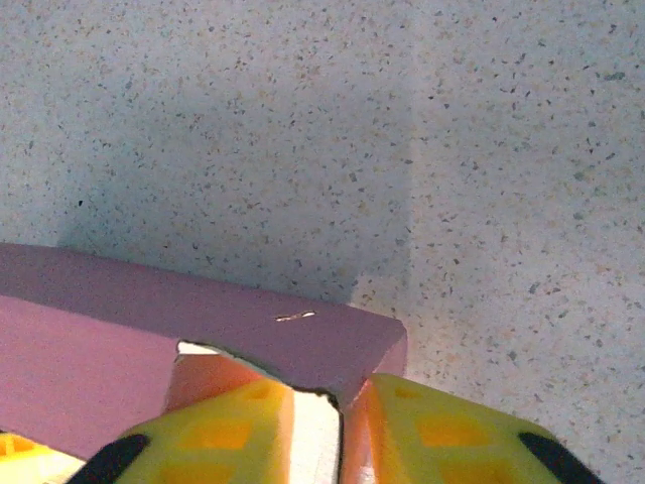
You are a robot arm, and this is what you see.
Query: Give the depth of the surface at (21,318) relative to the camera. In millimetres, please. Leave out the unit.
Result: 103
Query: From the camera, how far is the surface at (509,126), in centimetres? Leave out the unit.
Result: 17.9
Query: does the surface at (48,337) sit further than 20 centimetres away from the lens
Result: no
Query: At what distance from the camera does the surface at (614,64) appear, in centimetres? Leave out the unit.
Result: 16.7
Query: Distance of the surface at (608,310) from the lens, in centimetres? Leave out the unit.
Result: 16.7
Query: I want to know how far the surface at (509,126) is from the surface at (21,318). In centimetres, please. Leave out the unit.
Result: 19.5
